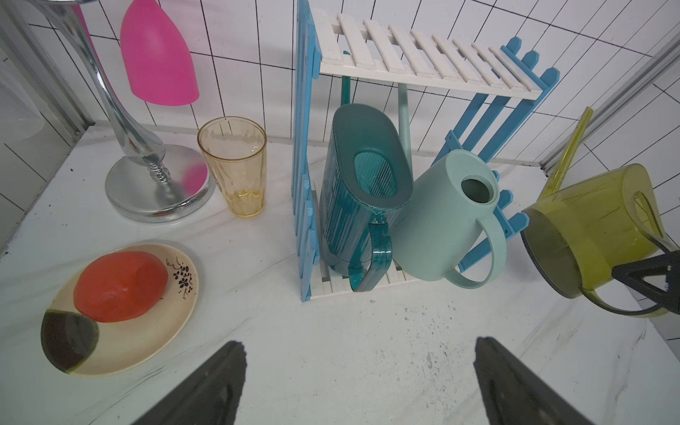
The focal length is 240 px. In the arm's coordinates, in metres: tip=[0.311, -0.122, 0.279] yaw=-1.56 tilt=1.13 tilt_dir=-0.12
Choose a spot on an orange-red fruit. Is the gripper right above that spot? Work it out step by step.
Orange-red fruit: pixel (121, 283)
Where the gripper would land: (295, 385)
Offset right in the picture: about -0.205 m
Offset up in the picture: about 0.083 m
Picture right, in the arm's axes = (cos(yaw), sin(yaw)) = (cos(-1.56), sin(-1.56)) = (0.011, -1.000)
Picture up, in the arm's axes = (-sin(yaw), cos(yaw)) = (1.000, 0.011)
Move = offset right * picture right + offset up * picture up = -0.205 * (0.011, -1.000) + 0.083 * (1.000, 0.011) = (0.081, 0.206) m
Target = tip + move = (0.311, -0.122) + (0.081, 0.206) = (0.392, 0.084) m
Length of the move = sqrt(0.081^2 + 0.206^2) = 0.221 m
Lined up (within 0.02 m)? 0.221 >= 0.02, so no
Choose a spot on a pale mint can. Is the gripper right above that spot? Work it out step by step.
Pale mint can: pixel (438, 227)
Where the gripper would land: (295, 385)
Offset right in the picture: about 0.160 m
Offset up in the picture: about 0.160 m
Picture right, in the arm's axes = (cos(yaw), sin(yaw)) = (cos(-1.56), sin(-1.56)) = (0.011, -1.000)
Picture up, in the arm's axes = (-sin(yaw), cos(yaw)) = (1.000, 0.011)
Move = offset right * picture right + offset up * picture up = 0.160 * (0.011, -1.000) + 0.160 * (1.000, 0.011) = (0.162, -0.158) m
Target = tip + move = (0.311, -0.122) + (0.162, -0.158) = (0.473, -0.280) m
Length of the move = sqrt(0.162^2 + (-0.158)^2) = 0.226 m
Lined up (within 0.02 m)? 0.226 >= 0.02, so no
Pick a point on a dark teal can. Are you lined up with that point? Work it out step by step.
Dark teal can: pixel (352, 192)
Where the gripper would land: (295, 385)
Offset right in the picture: about 0.024 m
Offset up in the picture: about 0.141 m
Picture right, in the arm's axes = (cos(yaw), sin(yaw)) = (cos(-1.56), sin(-1.56)) = (0.011, -1.000)
Picture up, in the arm's axes = (-sin(yaw), cos(yaw)) = (1.000, 0.011)
Move = offset right * picture right + offset up * picture up = 0.024 * (0.011, -1.000) + 0.141 * (1.000, 0.011) = (0.141, -0.022) m
Target = tip + move = (0.311, -0.122) + (0.141, -0.022) = (0.452, -0.144) m
Length of the move = sqrt(0.141^2 + (-0.022)^2) = 0.143 m
Lined up (within 0.02 m)? 0.143 >= 0.02, so no
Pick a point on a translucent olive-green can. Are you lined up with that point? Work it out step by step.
Translucent olive-green can: pixel (589, 227)
Where the gripper would land: (295, 385)
Offset right in the picture: about 0.357 m
Offset up in the picture: about 0.158 m
Picture right, in the arm's axes = (cos(yaw), sin(yaw)) = (cos(-1.56), sin(-1.56)) = (0.011, -1.000)
Picture up, in the arm's axes = (-sin(yaw), cos(yaw)) = (1.000, 0.011)
Move = offset right * picture right + offset up * picture up = 0.357 * (0.011, -1.000) + 0.158 * (1.000, 0.011) = (0.162, -0.355) m
Target = tip + move = (0.311, -0.122) + (0.162, -0.355) = (0.473, -0.477) m
Length of the move = sqrt(0.162^2 + (-0.355)^2) = 0.390 m
Lined up (within 0.02 m)? 0.390 >= 0.02, so no
